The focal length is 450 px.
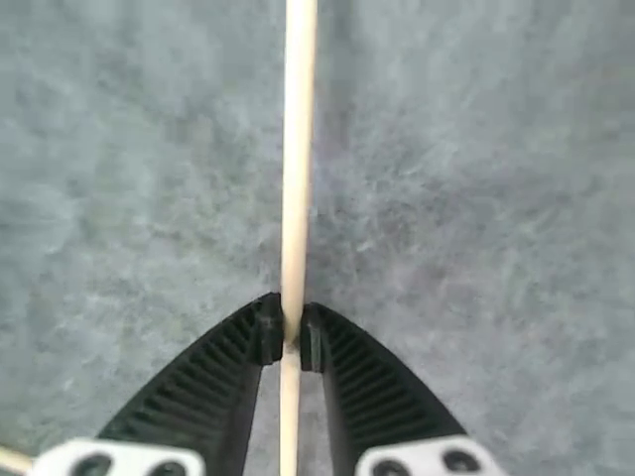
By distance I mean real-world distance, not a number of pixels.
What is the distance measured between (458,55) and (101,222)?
9.6 centimetres

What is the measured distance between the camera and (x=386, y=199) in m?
0.114

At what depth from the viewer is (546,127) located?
10.5cm

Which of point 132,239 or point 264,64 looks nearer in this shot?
point 264,64

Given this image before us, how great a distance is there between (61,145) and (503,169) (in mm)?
107

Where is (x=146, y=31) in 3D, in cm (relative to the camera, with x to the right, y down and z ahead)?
(-3.8, -4.4, 9.5)

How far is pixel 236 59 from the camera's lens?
0.097 metres

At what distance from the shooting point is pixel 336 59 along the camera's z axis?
0.097 metres

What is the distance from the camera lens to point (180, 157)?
0.108m

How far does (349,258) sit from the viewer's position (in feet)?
0.400

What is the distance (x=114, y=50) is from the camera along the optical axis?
0.317 feet

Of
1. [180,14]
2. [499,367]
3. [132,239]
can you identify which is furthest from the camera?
[499,367]

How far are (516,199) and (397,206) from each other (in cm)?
3.0

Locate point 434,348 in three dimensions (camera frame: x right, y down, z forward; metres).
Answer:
(0.032, 0.034, 0.137)

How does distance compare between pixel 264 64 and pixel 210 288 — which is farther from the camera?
pixel 210 288

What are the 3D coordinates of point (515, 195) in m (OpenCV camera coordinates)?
(0.047, -0.011, 0.113)

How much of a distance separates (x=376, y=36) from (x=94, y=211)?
8.1cm

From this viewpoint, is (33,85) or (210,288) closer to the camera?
(33,85)

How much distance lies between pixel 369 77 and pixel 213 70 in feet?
0.113

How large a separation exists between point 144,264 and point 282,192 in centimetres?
4.4

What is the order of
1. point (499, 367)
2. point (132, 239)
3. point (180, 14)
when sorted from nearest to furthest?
point (180, 14) → point (132, 239) → point (499, 367)

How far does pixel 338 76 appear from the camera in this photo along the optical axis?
9.9cm

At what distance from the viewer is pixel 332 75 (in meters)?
0.099
